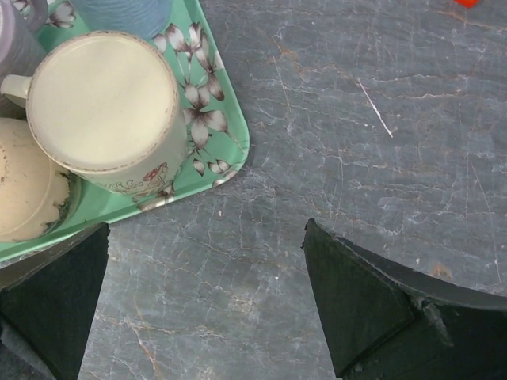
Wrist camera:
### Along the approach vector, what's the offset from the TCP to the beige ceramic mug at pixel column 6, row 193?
Approx. 6.8 cm

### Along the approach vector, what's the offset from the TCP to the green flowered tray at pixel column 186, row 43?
Approx. 25.7 cm

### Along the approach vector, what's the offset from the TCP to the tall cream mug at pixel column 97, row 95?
Approx. 11.2 cm

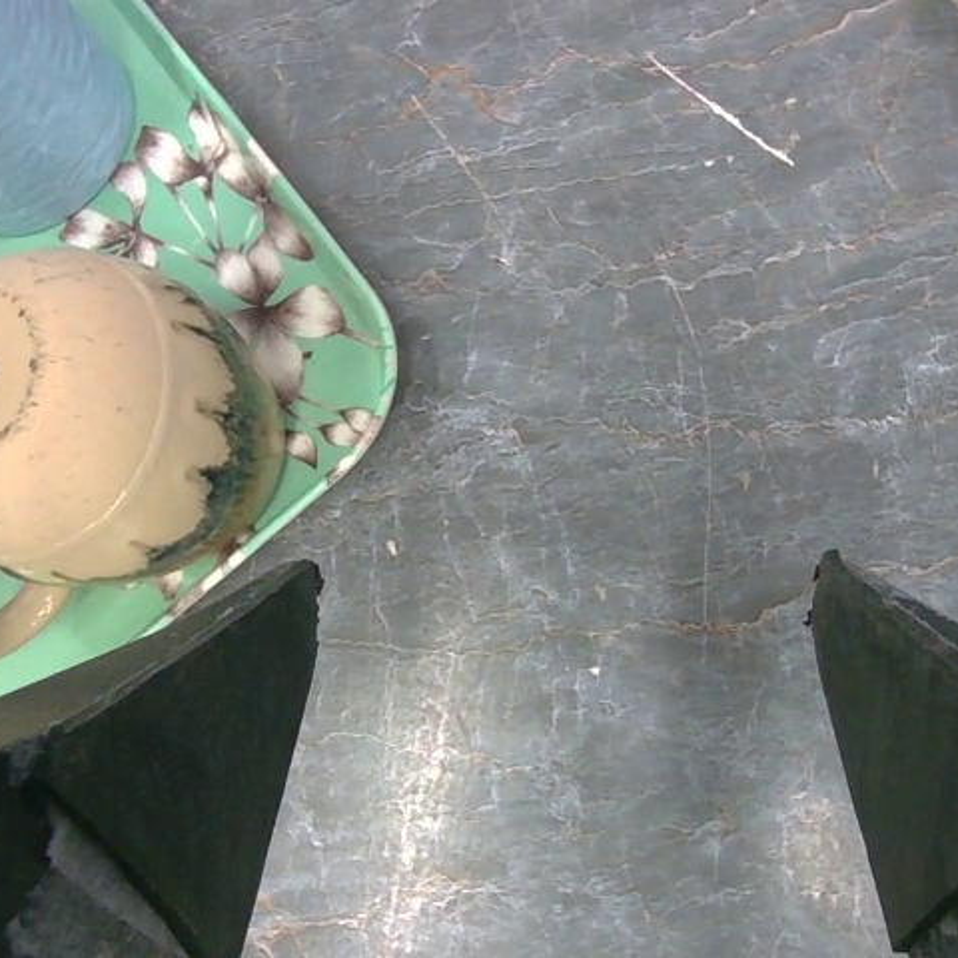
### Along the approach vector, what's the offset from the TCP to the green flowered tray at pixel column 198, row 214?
Approx. 20.4 cm

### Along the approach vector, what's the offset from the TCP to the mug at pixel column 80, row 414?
Approx. 7.1 cm

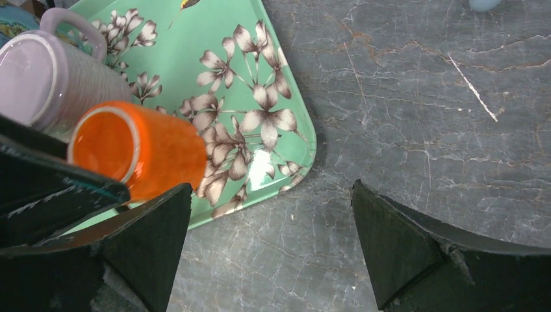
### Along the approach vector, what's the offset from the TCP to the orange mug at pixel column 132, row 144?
Approx. 6.0 cm

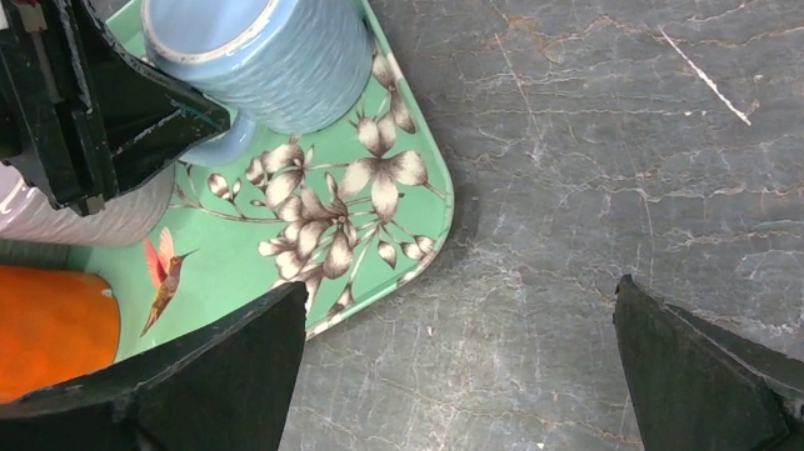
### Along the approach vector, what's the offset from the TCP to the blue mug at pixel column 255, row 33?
Approx. 15.0 cm

